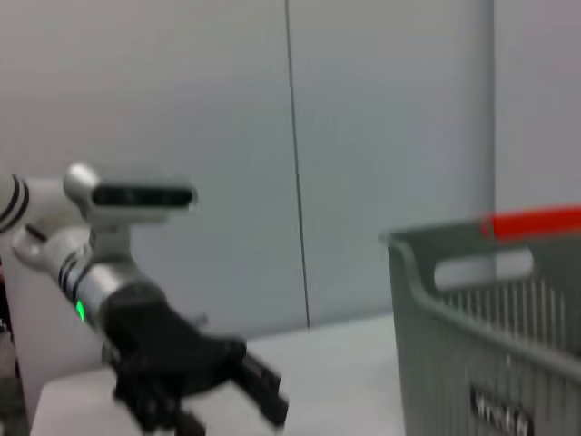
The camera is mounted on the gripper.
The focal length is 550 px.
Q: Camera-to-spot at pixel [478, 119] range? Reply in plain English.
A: I'd estimate 33 inches.
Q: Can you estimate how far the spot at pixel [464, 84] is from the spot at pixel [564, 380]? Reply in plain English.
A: 24 inches
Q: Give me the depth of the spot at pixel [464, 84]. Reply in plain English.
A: Its depth is about 32 inches.
